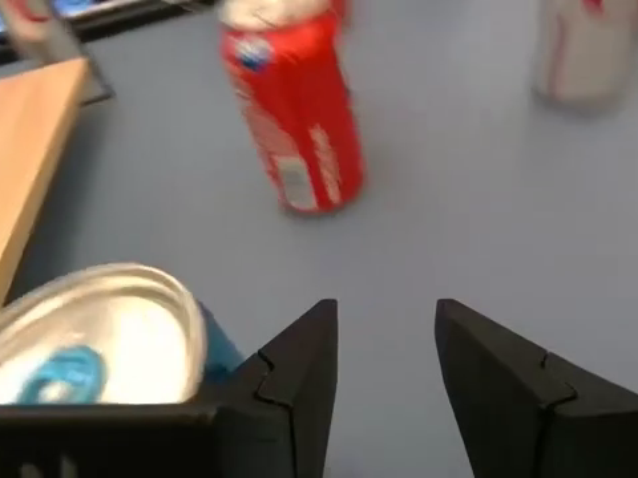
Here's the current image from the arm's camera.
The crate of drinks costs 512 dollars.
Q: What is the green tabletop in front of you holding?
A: The surface in front of you is grey, not green, and it has cans on it.
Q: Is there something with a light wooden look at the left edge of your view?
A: Yes, a light wood-coloured piece is at the left edge.
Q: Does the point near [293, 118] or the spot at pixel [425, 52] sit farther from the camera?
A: the spot at pixel [425, 52]
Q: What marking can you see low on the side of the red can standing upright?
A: A pale rectangular patch
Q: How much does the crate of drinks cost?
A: 512 dollars
